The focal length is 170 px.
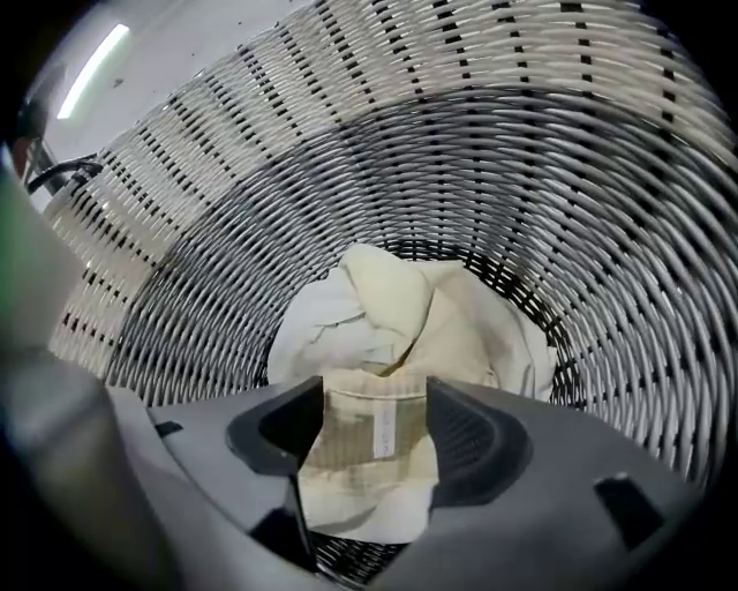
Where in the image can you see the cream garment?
(404, 311)

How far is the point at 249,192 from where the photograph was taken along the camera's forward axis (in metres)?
0.135

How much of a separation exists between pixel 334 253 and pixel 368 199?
3.13 inches

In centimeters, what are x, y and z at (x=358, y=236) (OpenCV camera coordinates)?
(-2.2, -7.4, 21.5)

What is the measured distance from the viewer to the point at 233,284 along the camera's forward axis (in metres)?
0.159

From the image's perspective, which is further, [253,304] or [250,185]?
[253,304]

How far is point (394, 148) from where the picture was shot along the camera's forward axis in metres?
0.132

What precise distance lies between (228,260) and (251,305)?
0.191 feet

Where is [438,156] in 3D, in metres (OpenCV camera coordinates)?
(0.054, -0.118, 0.123)

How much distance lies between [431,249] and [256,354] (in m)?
0.256

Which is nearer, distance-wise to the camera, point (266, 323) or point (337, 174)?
point (337, 174)

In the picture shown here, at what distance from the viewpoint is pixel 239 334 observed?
17.0 centimetres

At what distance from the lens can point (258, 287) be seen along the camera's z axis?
0.598ft

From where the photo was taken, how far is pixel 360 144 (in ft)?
0.450

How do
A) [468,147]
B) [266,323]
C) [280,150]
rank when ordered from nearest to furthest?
[468,147] < [280,150] < [266,323]

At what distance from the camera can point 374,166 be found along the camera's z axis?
0.154 metres

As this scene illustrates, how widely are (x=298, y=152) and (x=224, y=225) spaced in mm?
102

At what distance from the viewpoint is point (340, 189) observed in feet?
0.563
